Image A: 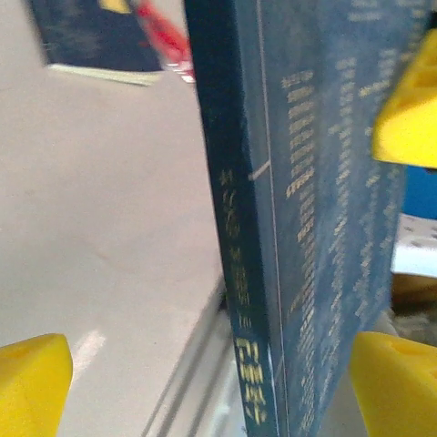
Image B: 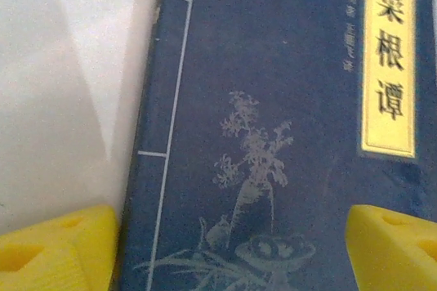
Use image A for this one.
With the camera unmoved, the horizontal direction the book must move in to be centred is right.
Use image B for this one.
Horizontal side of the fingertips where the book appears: right
